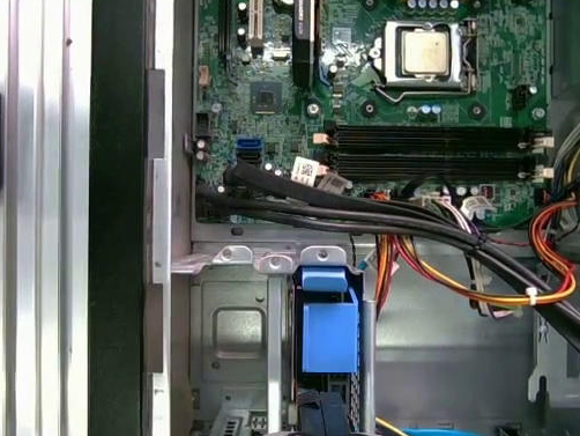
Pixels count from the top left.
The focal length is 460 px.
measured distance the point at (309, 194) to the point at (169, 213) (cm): 9.8
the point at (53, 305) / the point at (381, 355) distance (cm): 24.2
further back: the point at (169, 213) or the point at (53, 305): point at (53, 305)
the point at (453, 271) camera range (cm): 33.2
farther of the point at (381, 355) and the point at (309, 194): point at (381, 355)
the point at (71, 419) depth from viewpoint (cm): 32.8
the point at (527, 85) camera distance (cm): 31.3
